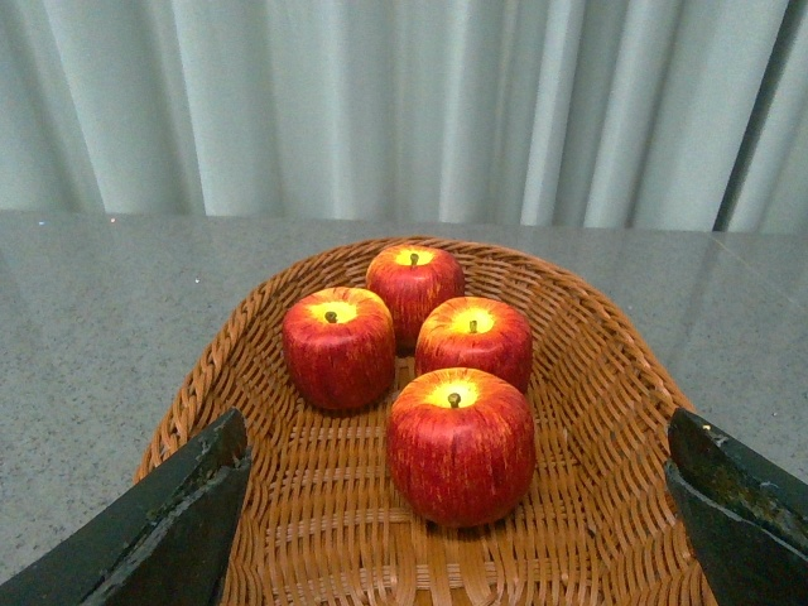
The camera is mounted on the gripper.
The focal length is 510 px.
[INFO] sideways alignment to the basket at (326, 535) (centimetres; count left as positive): 4.5
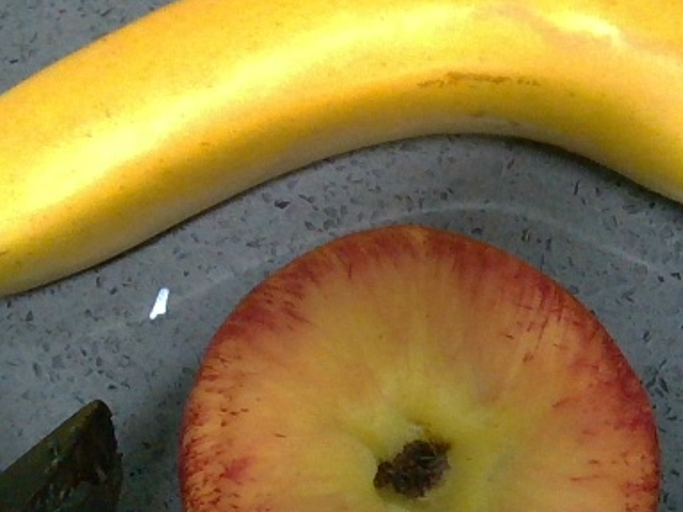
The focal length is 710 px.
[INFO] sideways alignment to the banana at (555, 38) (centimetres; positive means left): -3.1
